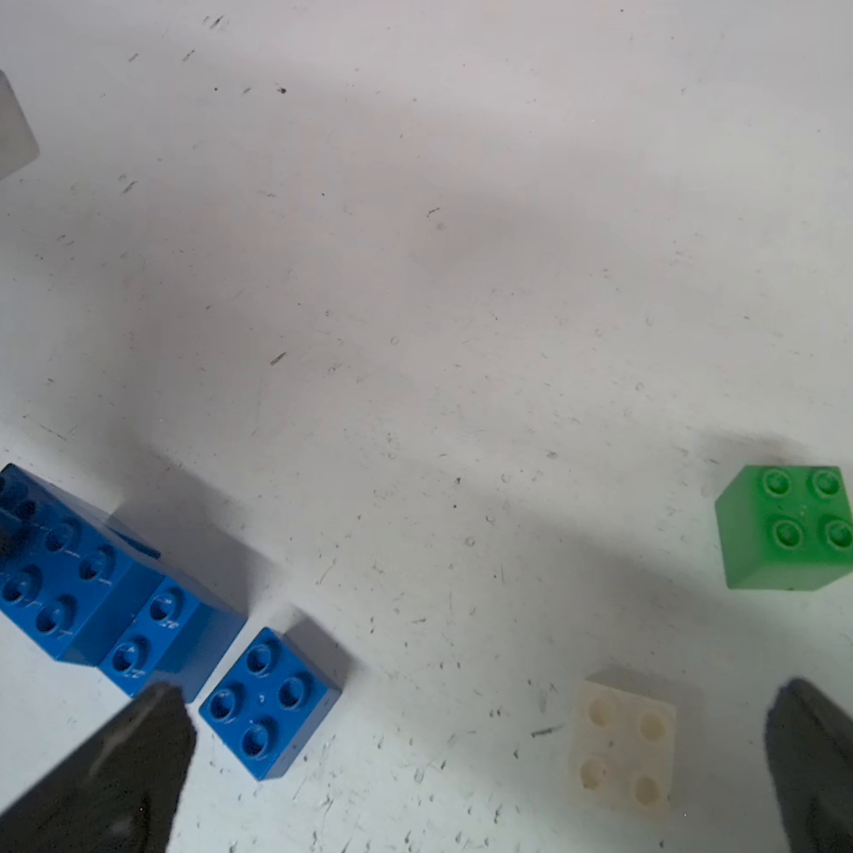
Q1. What's the distance from my viewpoint to the white brick at x=625, y=757? Give it in centimeters. Answer in JSON.
A1. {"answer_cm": 18.2}

Q2. i wonder if the white brick at x=625, y=757 is wider than 2 cm
Answer in JSON.
A2. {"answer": true}

